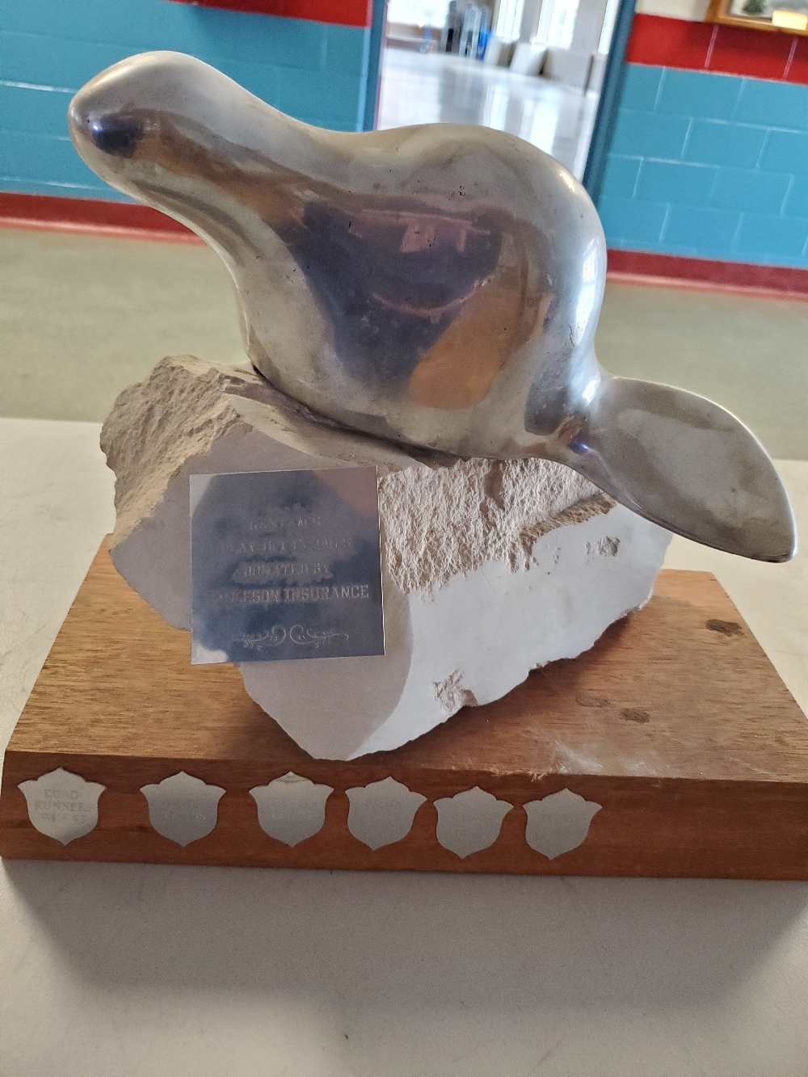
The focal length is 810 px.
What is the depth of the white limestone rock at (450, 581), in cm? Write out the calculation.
Endpoints: (101, 429), (648, 599)
True size ≈ 23.8 cm
Size in the image = √((648 − 101)² + (599 − 429)²) = 573 px
Depth = focal length × true size / size in the image = 810 × 23.8 / 573 = 33.6 cm
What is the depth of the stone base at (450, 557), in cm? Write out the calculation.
Endpoints: (102, 424), (651, 593)
True size ≈ 23.9 cm
Size in the image = √((651 − 102)² + (593 − 424)²) = 574 px
Depth = focal length × true size / size in the image = 810 × 23.9 / 574 = 33.7 cm
